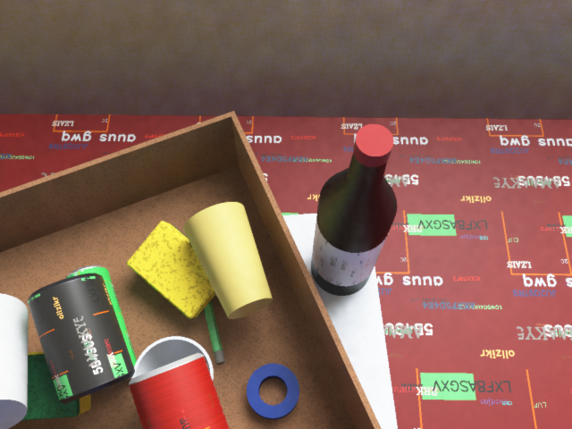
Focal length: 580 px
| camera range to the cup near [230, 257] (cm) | 61 |
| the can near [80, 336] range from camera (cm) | 54 |
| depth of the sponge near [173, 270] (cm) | 67 |
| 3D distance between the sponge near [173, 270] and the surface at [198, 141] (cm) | 16 |
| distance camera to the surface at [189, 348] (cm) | 63 |
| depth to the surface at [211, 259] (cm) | 62 |
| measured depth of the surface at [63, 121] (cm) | 82 |
